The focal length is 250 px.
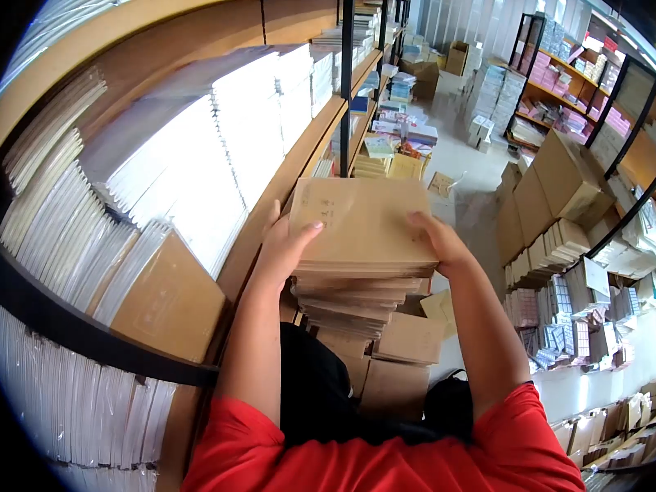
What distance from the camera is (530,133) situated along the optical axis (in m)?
1.649

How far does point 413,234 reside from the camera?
0.414 meters

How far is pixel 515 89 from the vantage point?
4.640ft

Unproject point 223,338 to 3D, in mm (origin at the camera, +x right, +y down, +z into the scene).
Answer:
(-175, 151, 370)

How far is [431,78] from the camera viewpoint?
2.112m

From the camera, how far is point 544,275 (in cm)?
97.9

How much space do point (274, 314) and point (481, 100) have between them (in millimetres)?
2418

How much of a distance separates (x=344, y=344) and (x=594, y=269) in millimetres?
1268

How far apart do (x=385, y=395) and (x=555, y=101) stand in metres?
2.914

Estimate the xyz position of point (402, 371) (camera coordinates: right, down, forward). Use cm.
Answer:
(28.1, 50.3, 87.7)

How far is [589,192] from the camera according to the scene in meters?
0.653

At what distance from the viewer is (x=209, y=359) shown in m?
0.348

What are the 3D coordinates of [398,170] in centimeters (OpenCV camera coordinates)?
(41.2, -44.4, 139.7)

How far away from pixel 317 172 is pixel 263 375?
693 millimetres

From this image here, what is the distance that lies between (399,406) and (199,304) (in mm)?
886

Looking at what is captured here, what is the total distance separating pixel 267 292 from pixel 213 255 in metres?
0.123

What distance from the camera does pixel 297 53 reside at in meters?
0.444

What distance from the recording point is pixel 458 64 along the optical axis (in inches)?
108.32
